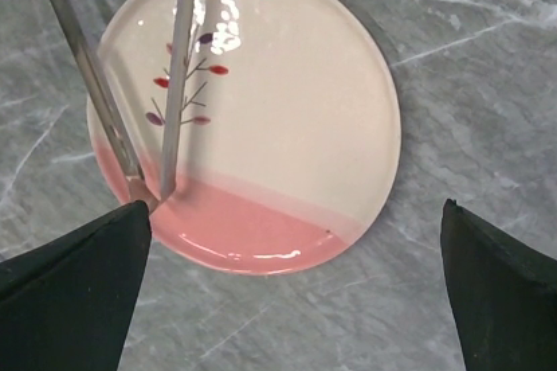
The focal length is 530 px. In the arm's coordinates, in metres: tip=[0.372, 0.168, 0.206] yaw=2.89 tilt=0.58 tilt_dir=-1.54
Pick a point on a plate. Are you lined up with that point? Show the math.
Plate: pixel (293, 131)
Going straight down, the gripper lands at: (360, 86)
Offset right in the picture: about -0.042 m
Offset up in the picture: about -0.030 m
Picture right, in the arm's axes = (cos(yaw), sin(yaw)) = (cos(2.89), sin(2.89)) = (-0.969, 0.249)
Picture up, in the arm's axes = (-sin(yaw), cos(yaw)) = (-0.249, -0.969)
Move = offset right * picture right + offset up * picture up = -0.042 * (-0.969, 0.249) + (-0.030) * (-0.249, -0.969) = (0.048, 0.019) m
New position = tip + move = (0.372, 0.168) + (0.048, 0.019) = (0.420, 0.187) m
Length of the move = sqrt(0.048^2 + 0.019^2) = 0.052 m
Lined up (within 0.02 m)? 0.052 >= 0.02, so no
